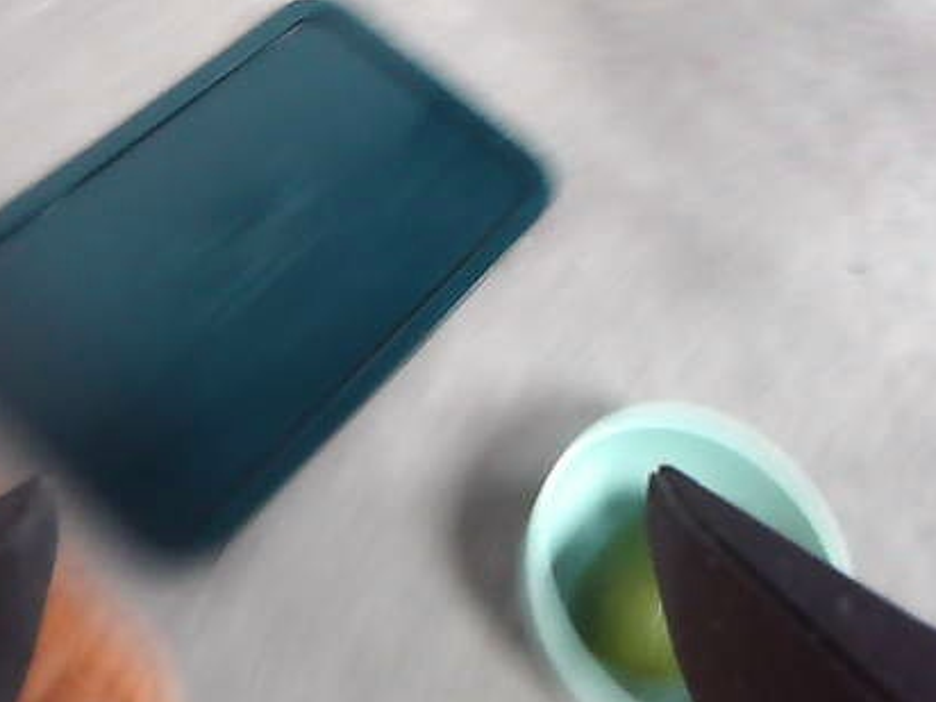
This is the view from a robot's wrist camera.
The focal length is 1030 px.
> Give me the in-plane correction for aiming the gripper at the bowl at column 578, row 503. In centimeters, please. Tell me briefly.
Correction is 8.7 centimeters right and 16.4 centimeters down.
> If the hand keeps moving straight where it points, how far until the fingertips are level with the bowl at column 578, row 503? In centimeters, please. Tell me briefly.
24.2 centimeters forward.
